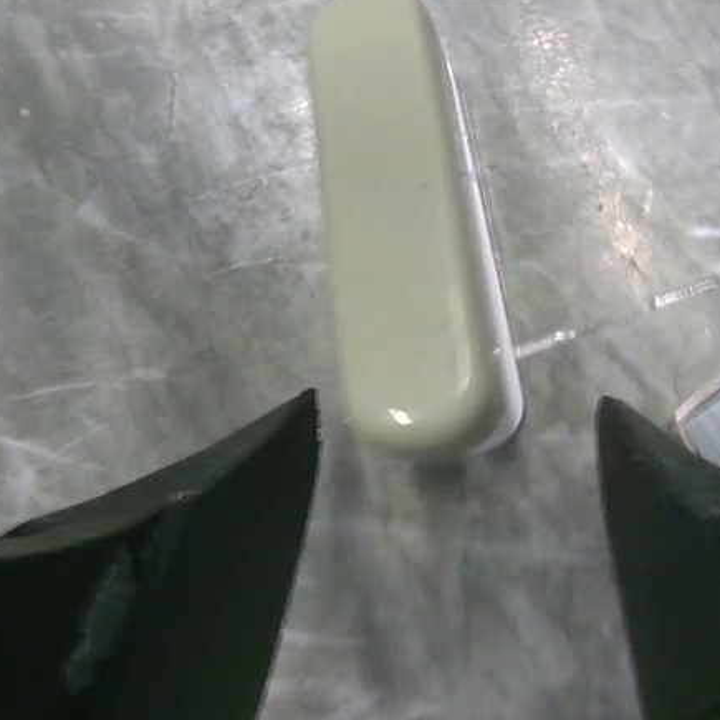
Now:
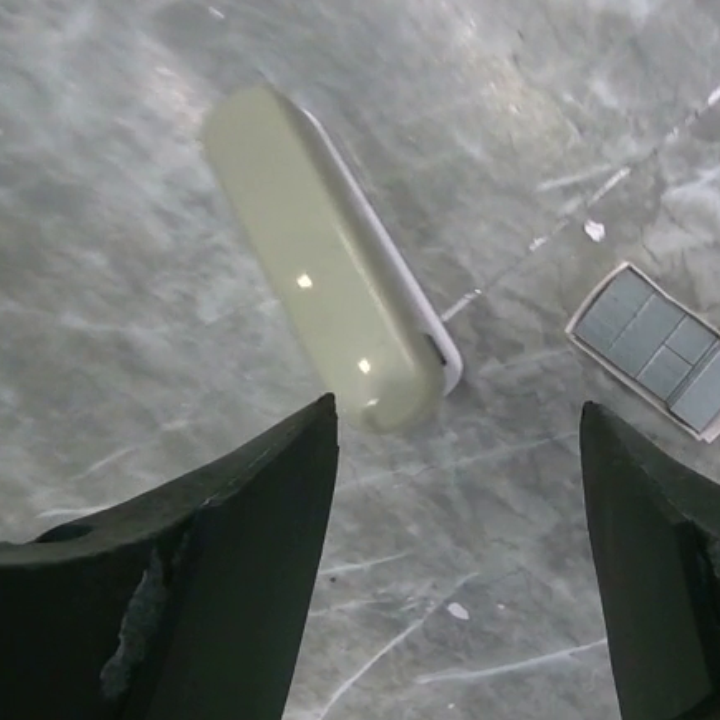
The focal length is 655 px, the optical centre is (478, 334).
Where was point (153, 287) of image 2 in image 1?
[192, 205]
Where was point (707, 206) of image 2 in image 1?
out of view
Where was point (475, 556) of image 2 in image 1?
[447, 683]
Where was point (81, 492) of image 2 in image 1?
[13, 416]
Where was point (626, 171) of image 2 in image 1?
out of view
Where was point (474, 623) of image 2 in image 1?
out of view
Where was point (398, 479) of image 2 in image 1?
[386, 540]
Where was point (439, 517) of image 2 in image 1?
[420, 611]
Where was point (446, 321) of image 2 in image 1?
[519, 359]
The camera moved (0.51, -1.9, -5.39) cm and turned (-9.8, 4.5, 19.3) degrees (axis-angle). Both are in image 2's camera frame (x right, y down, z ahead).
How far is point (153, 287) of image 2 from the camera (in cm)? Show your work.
In image 1: (192, 205)
Lens distortion: small
Corrected for the turn = (192, 205) rotated by (9.8, -4.5, -19.3) degrees = (68, 199)
Disparity in y = 199 - 287 = -88 px
Pixels from centre = 199 - 334 = -135 px
Depth = (focal length × move down - pixels from centre × move ahead) / disparity = (655 × (-1.9) - (-135) × (-5.39)) / (-88) = (-1244.5 - 727.65) / (-88) = -1972.15 / (-88) = 22.4 cm
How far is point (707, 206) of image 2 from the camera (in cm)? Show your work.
In image 1: out of view, so can't triangulate
Depth by eye ≈ 20.8 cm
